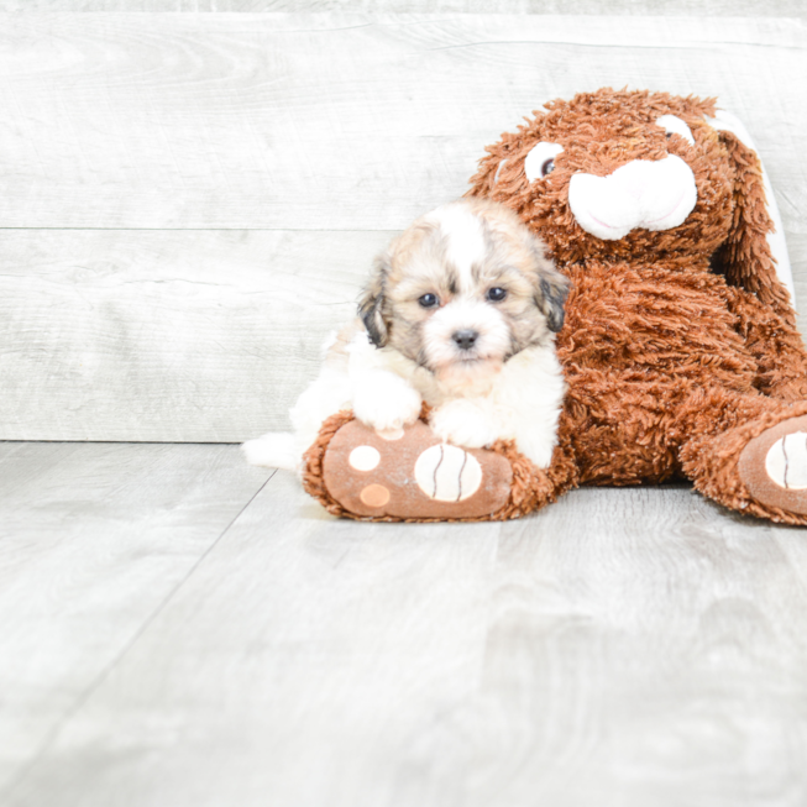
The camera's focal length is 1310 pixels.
* **camera proximity the fluffy puppy vs pixel (43,139):** The fluffy puppy
* **depth reading for pixel (129,659):** 611mm
* **the brown teddy bear depth (from camera):** 842mm
* **range to pixel (619,648):** 620mm
* **distance camera to pixel (32,200):** 965mm
* **the brown teddy bear located at (660,341) ↔ the fluffy puppy located at (444,340) distance:** 170mm
* **estimated 3D distance, pixel (43,139) to pixel (129,659):** 496mm
